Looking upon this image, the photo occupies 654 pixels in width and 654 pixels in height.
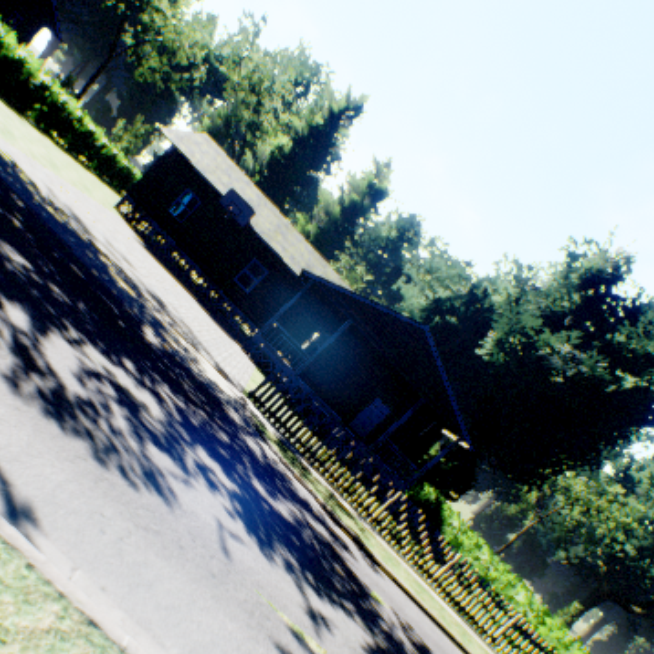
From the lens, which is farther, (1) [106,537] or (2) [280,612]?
(2) [280,612]

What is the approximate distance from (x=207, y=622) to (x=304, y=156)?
63450 millimetres

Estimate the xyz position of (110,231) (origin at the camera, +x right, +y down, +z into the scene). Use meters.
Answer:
(-7.90, -3.37, 21.15)

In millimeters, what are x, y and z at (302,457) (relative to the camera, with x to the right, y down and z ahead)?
(-679, 3461, 14941)

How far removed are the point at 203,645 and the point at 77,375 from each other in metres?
3.58

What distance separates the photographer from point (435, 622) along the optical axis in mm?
12359

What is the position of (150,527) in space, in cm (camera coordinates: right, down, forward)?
(-158, 179, 489)

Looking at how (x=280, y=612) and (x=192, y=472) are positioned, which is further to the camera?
(x=192, y=472)

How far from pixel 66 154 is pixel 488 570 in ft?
103

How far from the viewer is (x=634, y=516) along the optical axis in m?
79.6

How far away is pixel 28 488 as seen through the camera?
151 inches

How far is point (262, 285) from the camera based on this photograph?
104ft

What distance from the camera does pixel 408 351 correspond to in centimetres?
2728

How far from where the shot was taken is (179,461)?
6.94 m

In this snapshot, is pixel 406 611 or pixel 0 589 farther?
pixel 406 611

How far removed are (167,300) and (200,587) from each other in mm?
14853

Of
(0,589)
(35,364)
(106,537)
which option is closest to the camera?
(0,589)

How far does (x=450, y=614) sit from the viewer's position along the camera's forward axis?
14.4m

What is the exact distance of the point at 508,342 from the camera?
3865cm

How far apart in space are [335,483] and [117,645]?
1437 centimetres

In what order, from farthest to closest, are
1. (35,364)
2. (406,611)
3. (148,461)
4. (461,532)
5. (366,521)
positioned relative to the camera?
(461,532) > (366,521) > (406,611) > (148,461) > (35,364)

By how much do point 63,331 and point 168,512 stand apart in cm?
312

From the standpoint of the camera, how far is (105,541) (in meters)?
4.08
